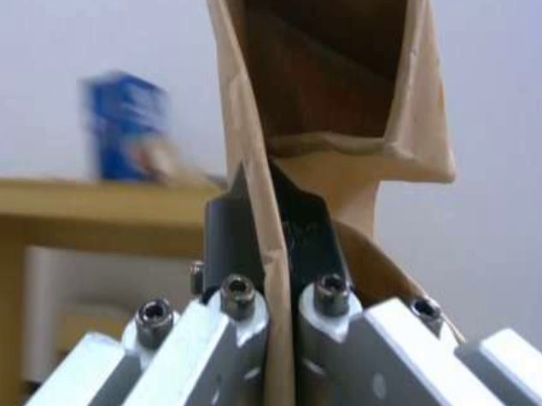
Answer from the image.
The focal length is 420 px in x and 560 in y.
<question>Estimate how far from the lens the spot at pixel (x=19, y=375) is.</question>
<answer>1.77 meters</answer>
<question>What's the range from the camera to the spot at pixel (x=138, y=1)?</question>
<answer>1.84 meters</answer>
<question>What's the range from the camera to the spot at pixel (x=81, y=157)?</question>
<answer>1.91 meters</answer>
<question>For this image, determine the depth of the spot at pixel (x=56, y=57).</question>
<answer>1.93 meters</answer>
